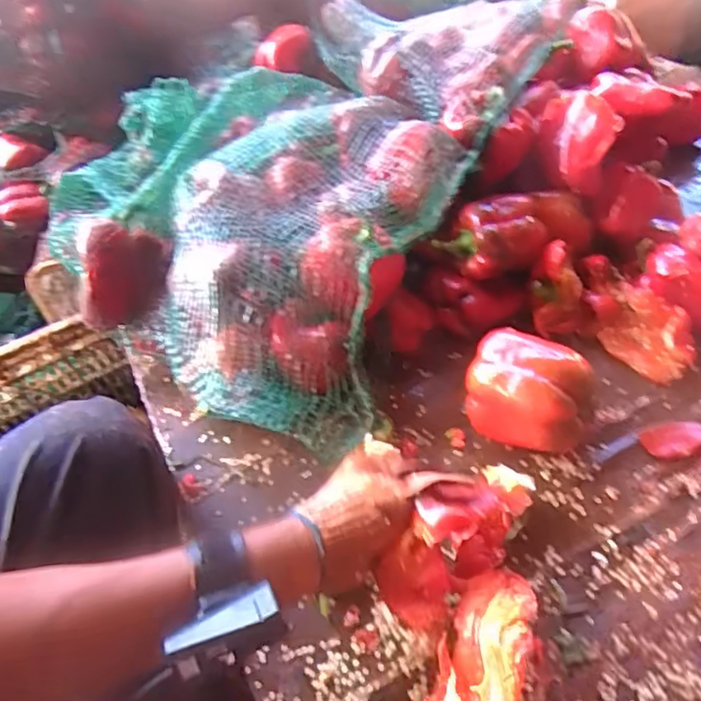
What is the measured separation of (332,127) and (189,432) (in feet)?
1.235

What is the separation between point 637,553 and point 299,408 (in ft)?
1.066

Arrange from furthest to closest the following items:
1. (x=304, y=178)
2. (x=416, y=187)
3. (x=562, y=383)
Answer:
(x=304, y=178)
(x=416, y=187)
(x=562, y=383)

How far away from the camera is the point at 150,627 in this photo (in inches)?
15.33

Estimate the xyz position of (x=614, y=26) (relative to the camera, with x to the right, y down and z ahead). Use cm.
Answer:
(34.8, -42.5, 73.3)

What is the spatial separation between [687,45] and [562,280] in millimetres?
1345

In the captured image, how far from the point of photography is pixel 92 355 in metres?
0.988

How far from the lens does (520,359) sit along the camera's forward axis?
0.544 meters

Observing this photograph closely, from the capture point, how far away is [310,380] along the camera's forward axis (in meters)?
0.578

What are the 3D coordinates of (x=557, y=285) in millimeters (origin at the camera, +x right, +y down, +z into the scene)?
(234, -73, 643)

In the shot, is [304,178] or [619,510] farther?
[304,178]

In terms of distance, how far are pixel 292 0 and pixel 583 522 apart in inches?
40.67

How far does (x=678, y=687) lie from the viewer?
0.439m

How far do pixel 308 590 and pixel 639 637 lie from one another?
0.873ft

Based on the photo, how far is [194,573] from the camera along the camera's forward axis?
398mm

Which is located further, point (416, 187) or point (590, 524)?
point (416, 187)

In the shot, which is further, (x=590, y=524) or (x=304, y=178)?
(x=304, y=178)

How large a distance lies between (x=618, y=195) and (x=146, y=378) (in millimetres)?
589

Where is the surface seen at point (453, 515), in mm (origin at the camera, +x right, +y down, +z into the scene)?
(74, 116, 418)

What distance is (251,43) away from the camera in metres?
1.000

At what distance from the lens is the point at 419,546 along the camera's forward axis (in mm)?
437

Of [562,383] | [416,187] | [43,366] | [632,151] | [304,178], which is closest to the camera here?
[562,383]

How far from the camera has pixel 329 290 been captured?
579mm
